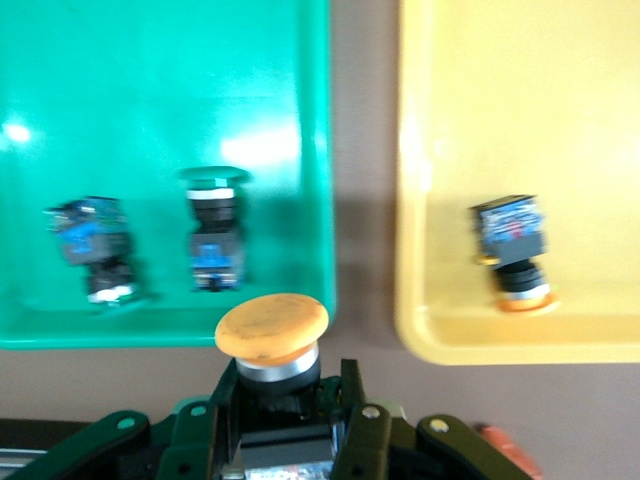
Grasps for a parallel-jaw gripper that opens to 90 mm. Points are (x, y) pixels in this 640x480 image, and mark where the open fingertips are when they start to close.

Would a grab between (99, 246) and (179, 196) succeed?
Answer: No

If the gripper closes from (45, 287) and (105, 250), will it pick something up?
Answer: No

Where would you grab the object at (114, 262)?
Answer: [[79, 193], [139, 309]]

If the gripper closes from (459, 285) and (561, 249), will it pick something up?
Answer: Yes

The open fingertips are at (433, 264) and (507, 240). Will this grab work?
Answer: No

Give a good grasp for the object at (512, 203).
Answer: [[463, 274], [549, 223]]

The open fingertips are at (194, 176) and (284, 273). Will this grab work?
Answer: No

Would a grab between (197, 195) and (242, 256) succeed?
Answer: No

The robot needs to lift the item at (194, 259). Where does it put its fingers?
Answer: [[183, 229], [257, 223]]

